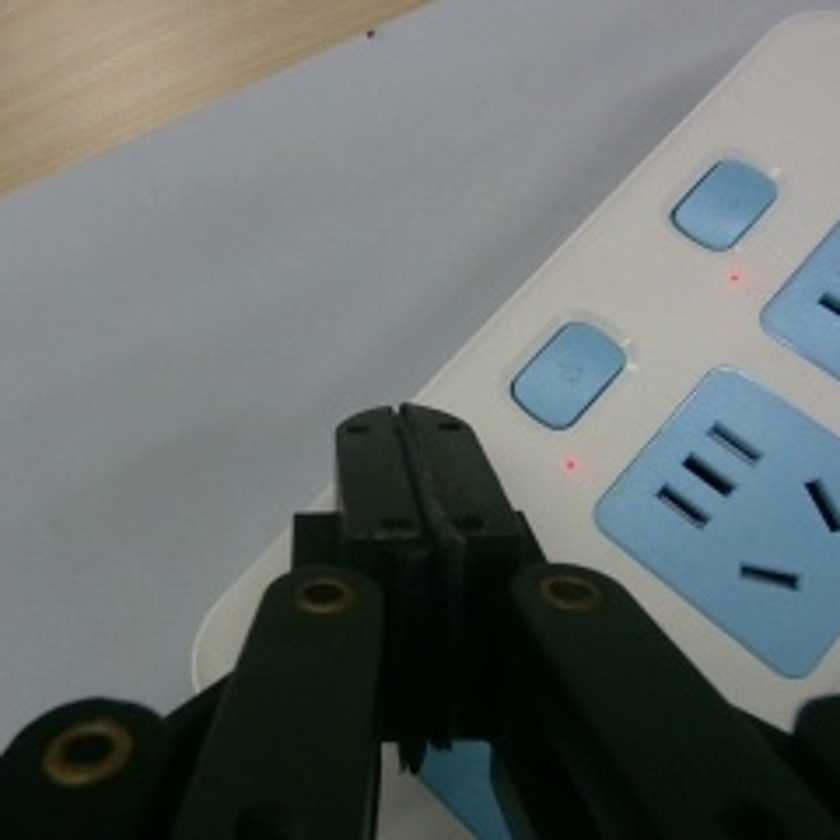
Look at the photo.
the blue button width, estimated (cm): 1.1
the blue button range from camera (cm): 11.8
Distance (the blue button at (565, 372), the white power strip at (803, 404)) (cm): 3.5
